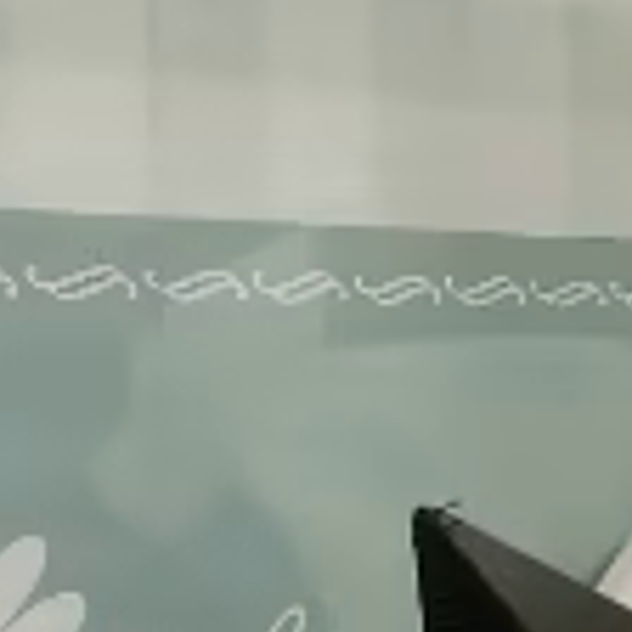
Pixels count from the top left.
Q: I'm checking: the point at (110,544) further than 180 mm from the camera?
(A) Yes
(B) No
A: (A) Yes
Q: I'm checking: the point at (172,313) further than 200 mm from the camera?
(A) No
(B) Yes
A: (B) Yes
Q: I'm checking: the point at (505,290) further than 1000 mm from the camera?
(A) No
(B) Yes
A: (A) No
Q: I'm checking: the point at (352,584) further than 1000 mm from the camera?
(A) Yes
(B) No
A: (B) No
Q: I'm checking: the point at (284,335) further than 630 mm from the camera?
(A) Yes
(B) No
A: (B) No
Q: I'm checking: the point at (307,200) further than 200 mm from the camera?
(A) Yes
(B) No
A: (A) Yes
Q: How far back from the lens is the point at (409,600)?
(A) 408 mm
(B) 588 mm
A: (A) 408 mm
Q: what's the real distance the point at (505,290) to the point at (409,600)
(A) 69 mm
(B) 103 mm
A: (B) 103 mm
